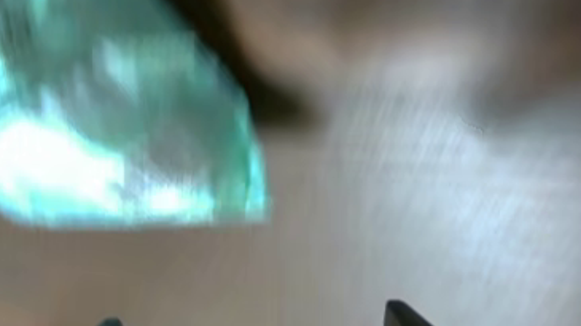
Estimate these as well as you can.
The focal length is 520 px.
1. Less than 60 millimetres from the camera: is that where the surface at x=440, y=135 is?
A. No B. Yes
A.
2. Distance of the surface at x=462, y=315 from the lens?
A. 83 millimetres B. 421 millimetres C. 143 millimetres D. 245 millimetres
C.
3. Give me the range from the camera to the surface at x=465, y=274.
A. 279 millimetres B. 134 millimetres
B.
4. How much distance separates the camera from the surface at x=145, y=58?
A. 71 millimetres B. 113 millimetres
B.
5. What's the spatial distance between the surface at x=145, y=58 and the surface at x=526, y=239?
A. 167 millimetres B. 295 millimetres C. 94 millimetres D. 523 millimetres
C.
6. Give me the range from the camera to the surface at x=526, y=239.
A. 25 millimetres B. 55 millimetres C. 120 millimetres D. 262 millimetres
C.
